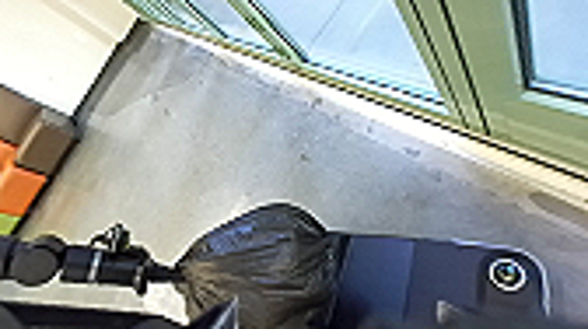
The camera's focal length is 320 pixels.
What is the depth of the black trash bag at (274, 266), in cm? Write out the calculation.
Actual size ≈ 30.7 cm
Opposite edges: (180, 266), (337, 266)
Apparent size = 337 - 180 = 157 px
Distance from the camera = focal length * actual size / apparent size = 320 * 30.7 / 157 = 62.6 cm
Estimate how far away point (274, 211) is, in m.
0.66
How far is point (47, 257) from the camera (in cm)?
53.9
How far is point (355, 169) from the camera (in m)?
1.14
